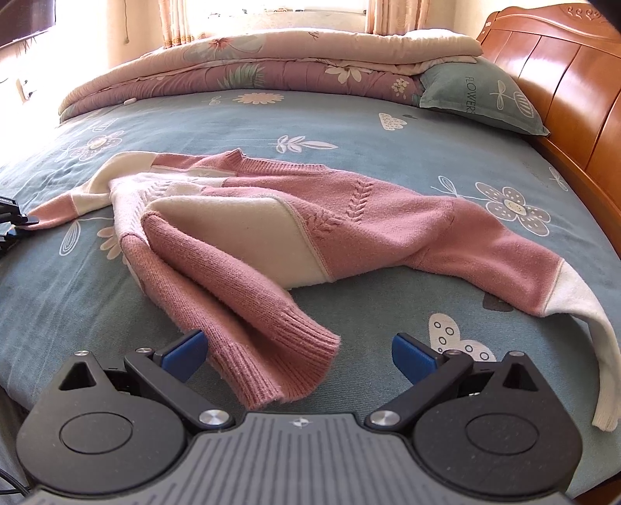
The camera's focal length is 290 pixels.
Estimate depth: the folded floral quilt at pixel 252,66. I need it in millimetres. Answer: 796 millimetres.
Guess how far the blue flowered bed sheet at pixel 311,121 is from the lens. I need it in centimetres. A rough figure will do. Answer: 59 centimetres.
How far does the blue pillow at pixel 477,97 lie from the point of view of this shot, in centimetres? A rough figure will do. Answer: 61 centimetres.
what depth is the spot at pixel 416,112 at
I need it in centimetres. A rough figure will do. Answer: 71 centimetres.
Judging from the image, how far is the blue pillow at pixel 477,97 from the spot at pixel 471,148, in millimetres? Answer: 243 millimetres.
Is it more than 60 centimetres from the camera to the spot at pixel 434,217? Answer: No.
